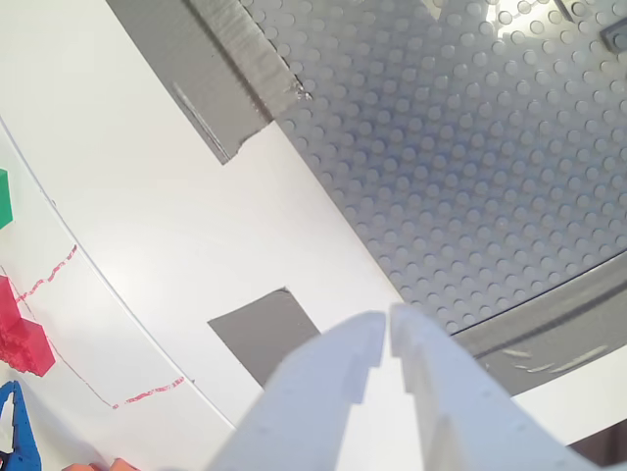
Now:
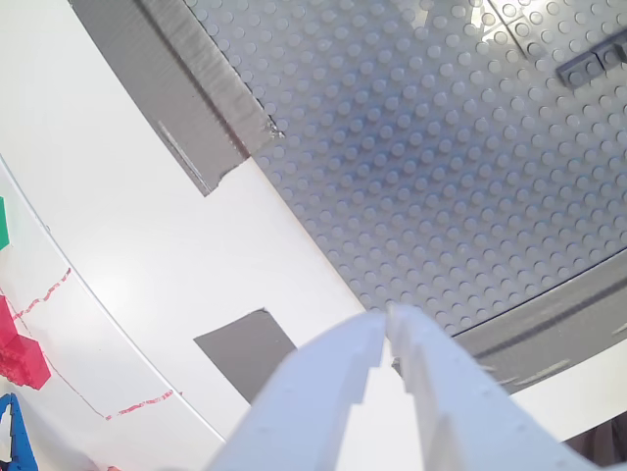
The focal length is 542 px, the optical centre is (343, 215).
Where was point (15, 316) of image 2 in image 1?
[18, 298]
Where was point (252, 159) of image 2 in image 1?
[275, 123]
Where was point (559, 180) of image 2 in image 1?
[603, 150]
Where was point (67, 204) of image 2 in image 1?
[74, 176]
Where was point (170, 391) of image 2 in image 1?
[181, 378]
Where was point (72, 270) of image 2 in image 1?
[78, 247]
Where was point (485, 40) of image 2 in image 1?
[527, 1]
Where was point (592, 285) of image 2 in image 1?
out of view
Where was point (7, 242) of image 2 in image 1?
[10, 219]
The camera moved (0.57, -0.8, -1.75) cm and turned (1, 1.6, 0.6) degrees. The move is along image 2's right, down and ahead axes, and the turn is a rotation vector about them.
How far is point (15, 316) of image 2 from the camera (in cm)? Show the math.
Same point in image 1: (18, 298)
Lens distortion: too large to triangulate
Estimated depth ≈ 29.9 cm
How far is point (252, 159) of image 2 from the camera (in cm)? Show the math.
Same point in image 1: (275, 123)
Lens distortion: small
Corrected for the turn = (275, 123) rotated by (-1, -1.6, -0.6) degrees = (259, 133)
Disparity in y = 133 − 159 = -26 px
Pixels from centre = 133 − 215 = -82 px
Depth = (focal length × move down − pixels from centre × move ahead) / disparity = (542 × (-0.8) − (-82) × (-1.75)) / (-26) = (-433.6 − 143.5) / (-26) = -577.1 / (-26) = 22.2 cm
